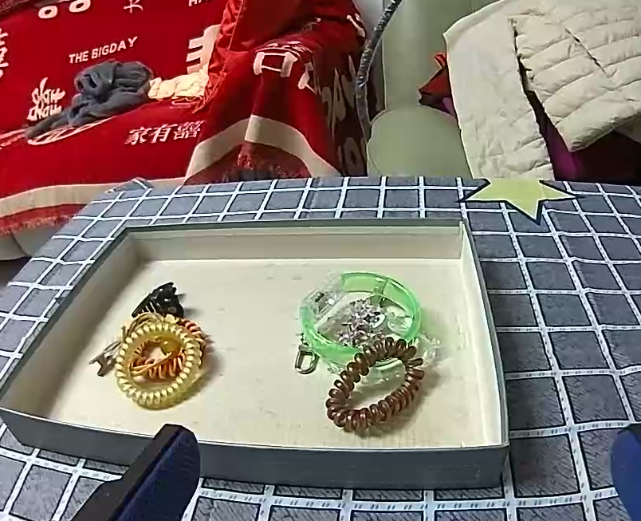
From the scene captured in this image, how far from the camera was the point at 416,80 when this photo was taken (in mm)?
1108

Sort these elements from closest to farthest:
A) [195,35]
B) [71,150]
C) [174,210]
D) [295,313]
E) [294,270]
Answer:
[295,313] → [294,270] → [174,210] → [71,150] → [195,35]

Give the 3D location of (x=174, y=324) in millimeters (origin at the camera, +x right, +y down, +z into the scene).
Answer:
(-96, 40, 308)

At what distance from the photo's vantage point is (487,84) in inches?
28.98

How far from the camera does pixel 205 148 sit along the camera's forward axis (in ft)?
3.304

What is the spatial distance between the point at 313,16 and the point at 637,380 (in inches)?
58.21

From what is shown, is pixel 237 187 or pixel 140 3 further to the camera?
pixel 140 3

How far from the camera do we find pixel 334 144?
100.7 centimetres

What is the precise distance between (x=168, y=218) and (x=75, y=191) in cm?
84.0

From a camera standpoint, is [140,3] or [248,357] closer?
[248,357]

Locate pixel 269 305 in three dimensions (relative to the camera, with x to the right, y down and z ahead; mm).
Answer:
(-37, 32, 352)

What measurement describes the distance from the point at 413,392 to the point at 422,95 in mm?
914

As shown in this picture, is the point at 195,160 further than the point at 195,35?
No

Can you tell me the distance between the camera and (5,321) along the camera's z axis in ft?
1.215

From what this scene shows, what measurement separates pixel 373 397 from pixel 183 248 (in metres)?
0.227

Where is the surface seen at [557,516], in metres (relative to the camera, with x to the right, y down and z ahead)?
(0.109, 0.122, 0.190)

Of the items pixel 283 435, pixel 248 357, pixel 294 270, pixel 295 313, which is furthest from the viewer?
pixel 294 270

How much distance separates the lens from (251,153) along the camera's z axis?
98.9cm

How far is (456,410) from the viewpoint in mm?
255

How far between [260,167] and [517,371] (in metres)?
0.815

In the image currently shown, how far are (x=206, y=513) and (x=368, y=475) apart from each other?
0.085 m

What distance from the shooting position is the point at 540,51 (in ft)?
2.153

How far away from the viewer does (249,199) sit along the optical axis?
1.680 feet
